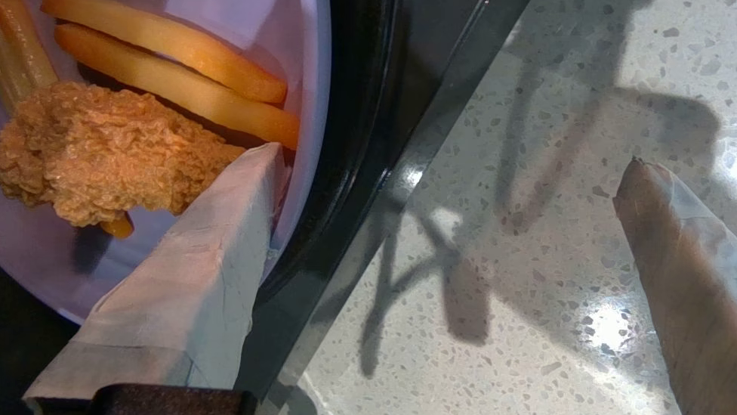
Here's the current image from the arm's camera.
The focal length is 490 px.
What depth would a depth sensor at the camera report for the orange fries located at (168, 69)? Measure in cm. 13.2 centimeters.
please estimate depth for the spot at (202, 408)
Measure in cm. 6.3 centimeters.
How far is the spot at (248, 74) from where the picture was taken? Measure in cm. 12.7 centimeters.
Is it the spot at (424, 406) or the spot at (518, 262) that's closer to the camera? The spot at (518, 262).
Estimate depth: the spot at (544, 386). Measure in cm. 18.3 centimeters.
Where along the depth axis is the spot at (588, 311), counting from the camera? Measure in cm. 16.5 centimeters.
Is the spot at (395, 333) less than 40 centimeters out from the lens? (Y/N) Y.
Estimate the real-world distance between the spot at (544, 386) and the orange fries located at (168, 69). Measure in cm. 16.8 centimeters.
